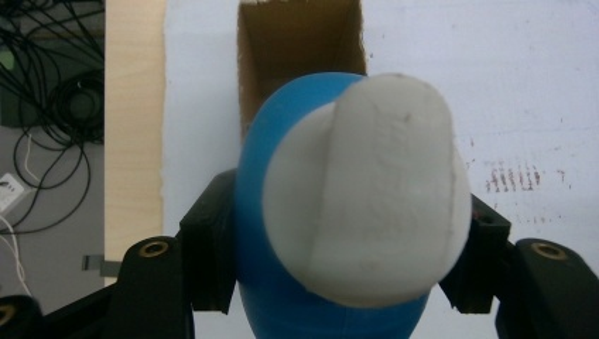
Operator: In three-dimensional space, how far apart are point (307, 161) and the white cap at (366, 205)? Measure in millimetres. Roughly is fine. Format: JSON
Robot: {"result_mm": 15}
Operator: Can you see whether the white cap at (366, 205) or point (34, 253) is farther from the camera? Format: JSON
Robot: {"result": "point (34, 253)"}
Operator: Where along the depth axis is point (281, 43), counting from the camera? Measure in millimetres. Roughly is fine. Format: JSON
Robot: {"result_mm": 305}
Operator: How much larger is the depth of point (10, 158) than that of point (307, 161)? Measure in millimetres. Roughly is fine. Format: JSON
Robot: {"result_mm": 1002}
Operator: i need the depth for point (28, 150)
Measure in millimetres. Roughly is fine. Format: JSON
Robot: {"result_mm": 1065}
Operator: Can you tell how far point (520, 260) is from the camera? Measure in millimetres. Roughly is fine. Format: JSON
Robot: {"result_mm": 65}
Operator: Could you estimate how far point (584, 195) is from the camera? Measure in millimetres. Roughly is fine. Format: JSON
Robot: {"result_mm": 394}
